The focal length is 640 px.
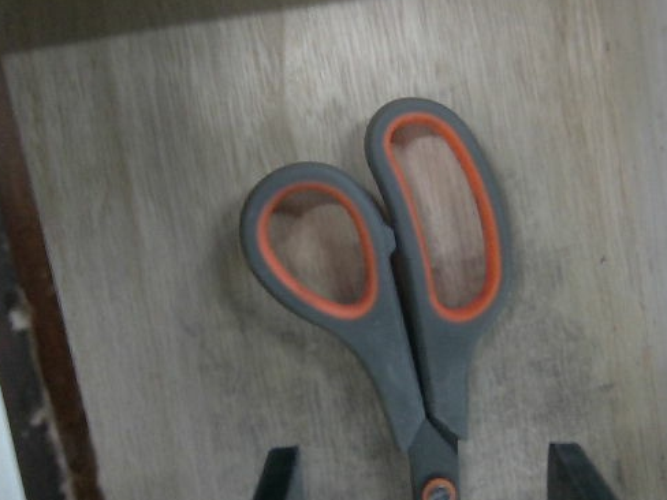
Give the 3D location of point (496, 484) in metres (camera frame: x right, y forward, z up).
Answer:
(0.054, 0.206, -0.077)

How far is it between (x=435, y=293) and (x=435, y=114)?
0.055 meters

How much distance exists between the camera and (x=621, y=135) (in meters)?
0.194

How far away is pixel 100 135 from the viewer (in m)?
0.196

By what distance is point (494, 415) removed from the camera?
204 mm

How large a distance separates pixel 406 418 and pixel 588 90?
0.118 m

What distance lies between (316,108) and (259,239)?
43 millimetres

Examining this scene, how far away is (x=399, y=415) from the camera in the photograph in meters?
0.198

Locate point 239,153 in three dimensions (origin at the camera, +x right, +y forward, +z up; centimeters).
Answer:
(-2.8, 19.5, 2.9)

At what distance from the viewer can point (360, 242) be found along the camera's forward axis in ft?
0.646

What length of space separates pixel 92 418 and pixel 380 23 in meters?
0.152

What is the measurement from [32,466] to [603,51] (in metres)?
0.188

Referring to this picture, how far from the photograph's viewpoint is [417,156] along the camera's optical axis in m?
0.195

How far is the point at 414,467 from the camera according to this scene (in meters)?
0.200

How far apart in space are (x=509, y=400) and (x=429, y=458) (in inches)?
1.25

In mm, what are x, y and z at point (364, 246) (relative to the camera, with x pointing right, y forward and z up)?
(9, 192, 1)

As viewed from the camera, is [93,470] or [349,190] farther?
[349,190]

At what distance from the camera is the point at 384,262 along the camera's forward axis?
0.190 metres

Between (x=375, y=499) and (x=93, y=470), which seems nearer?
(x=93, y=470)

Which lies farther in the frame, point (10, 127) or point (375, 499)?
point (375, 499)

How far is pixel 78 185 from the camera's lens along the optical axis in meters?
0.198
